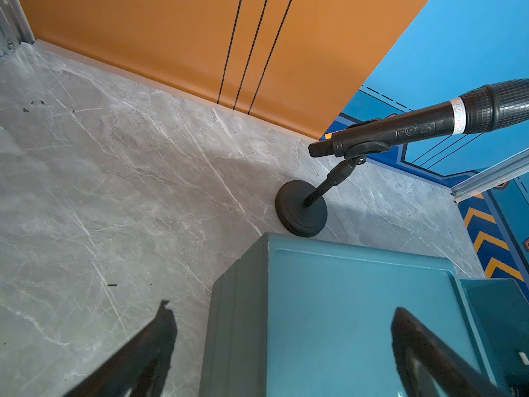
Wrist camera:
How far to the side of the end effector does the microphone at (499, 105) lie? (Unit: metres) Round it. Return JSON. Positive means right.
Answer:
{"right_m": 0.21}
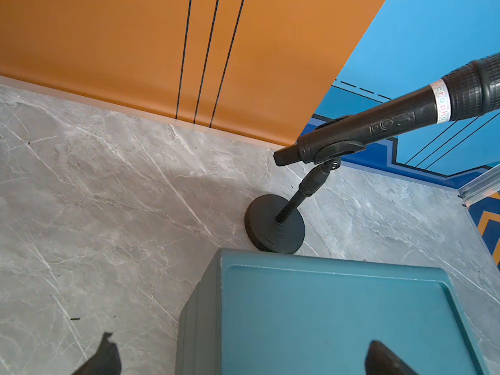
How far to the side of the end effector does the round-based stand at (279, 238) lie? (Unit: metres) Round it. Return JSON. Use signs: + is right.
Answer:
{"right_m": 0.06}
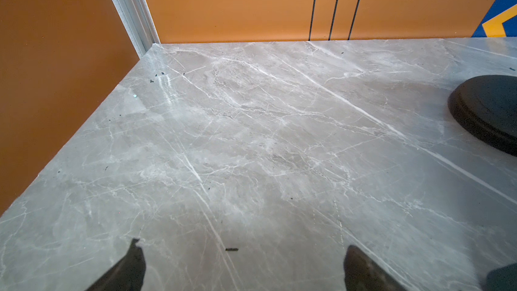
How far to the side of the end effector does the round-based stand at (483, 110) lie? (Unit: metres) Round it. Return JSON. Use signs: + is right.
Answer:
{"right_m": 0.24}
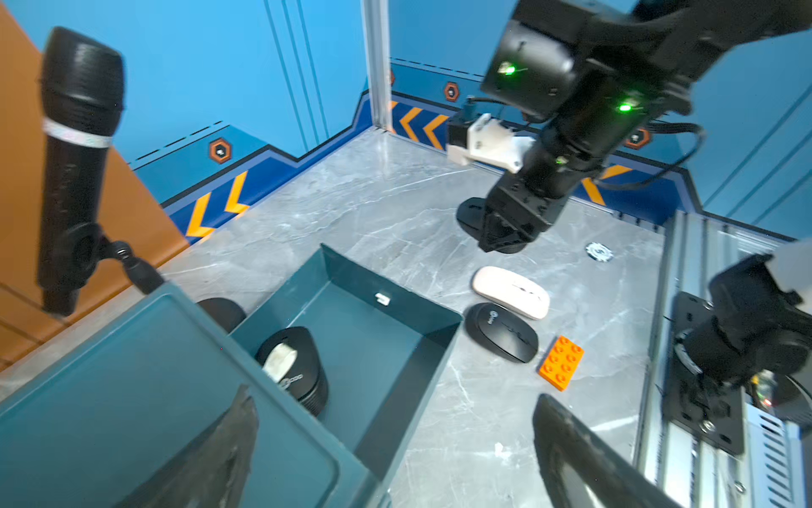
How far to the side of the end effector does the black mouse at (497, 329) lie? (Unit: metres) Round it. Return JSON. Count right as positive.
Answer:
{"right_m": 0.13}
